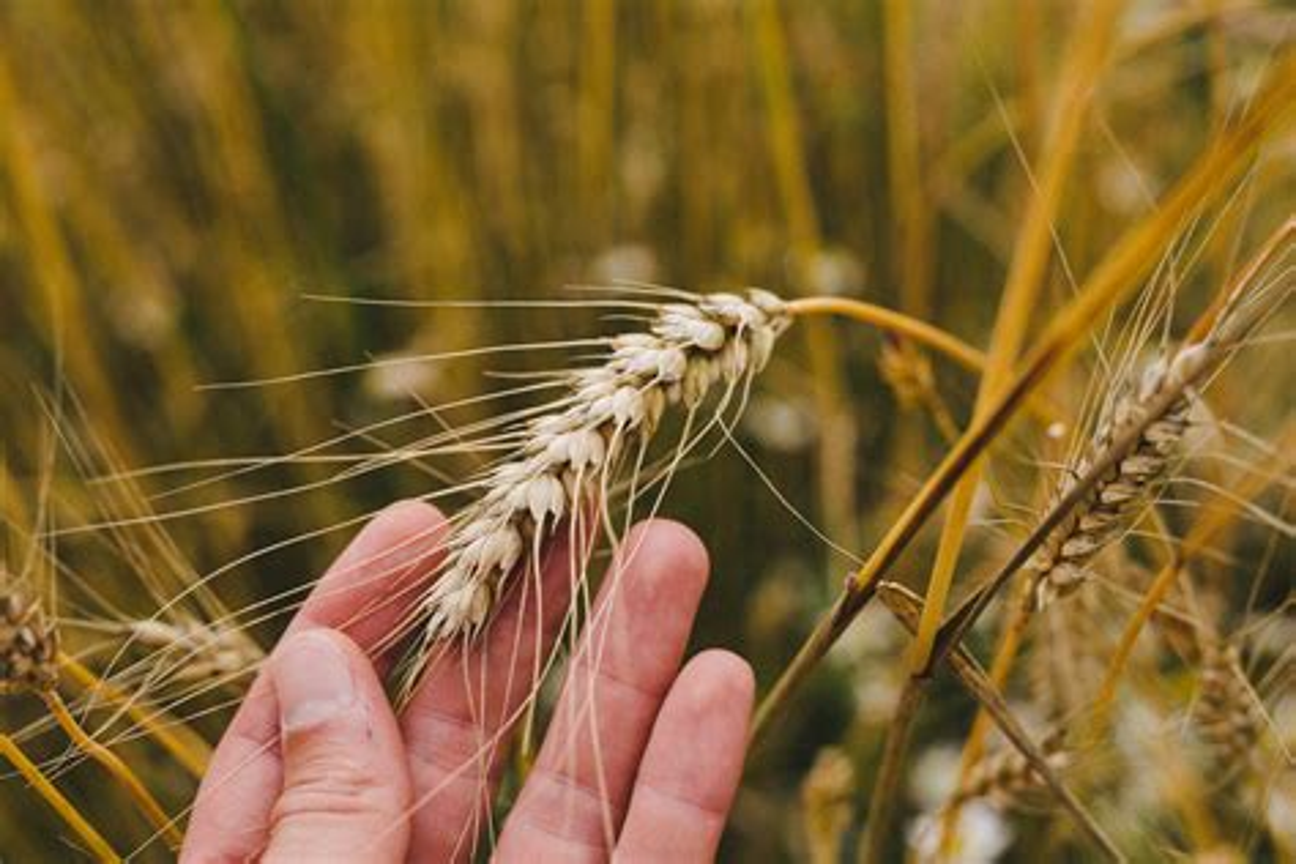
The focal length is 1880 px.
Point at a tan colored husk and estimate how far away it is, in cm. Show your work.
Location: (594, 444)
Opposite edges: (422, 611), (764, 291)
Size in pixels = √((764 − 422)² + (611 − 291)²) = 468 px
True size ≈ 7.6 cm
Depth = focal length × true size / size in pixels = 1880 × 7.6 / 468 = 30.5 cm
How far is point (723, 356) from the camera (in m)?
0.30
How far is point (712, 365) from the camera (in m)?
0.30
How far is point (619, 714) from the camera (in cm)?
35.6
